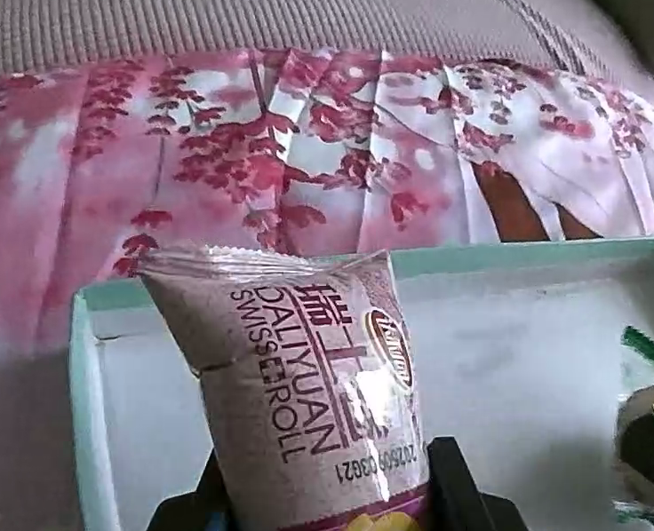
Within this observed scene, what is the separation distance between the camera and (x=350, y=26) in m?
0.365

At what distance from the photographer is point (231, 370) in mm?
97

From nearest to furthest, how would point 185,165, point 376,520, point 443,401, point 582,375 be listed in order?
point 376,520, point 443,401, point 582,375, point 185,165

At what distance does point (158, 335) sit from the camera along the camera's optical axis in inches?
7.45

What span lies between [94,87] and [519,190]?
0.239m

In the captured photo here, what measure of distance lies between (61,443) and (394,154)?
0.210 m

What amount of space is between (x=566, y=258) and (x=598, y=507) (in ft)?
0.369

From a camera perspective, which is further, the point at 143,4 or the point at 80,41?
the point at 143,4

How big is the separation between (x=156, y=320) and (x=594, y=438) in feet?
0.594

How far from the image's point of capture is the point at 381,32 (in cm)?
37.1

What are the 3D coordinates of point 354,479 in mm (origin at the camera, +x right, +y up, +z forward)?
(5, -38, 93)

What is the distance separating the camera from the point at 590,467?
193mm

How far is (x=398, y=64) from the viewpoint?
340 millimetres

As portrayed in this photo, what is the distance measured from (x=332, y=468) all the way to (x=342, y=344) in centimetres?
2.4

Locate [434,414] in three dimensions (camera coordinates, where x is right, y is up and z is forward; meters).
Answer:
(0.040, -0.055, 0.194)

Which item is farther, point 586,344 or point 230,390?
point 586,344

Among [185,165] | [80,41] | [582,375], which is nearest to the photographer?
[582,375]

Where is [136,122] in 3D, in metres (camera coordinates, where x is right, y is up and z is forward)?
(-0.094, 0.072, 0.253)

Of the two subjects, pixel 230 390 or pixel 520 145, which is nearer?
pixel 230 390

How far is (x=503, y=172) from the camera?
29.8 centimetres

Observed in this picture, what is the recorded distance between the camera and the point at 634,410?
0.171 metres

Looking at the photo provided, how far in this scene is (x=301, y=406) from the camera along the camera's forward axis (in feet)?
0.313

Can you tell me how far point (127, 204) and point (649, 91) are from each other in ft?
1.855
